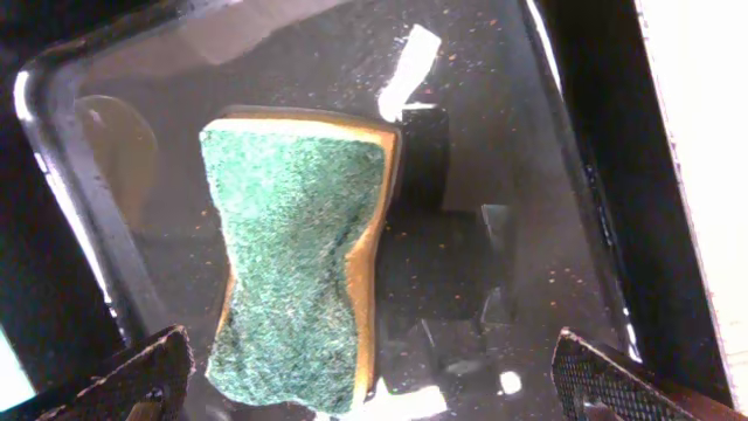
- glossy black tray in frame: YES
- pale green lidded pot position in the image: no pale green lidded pot in this image
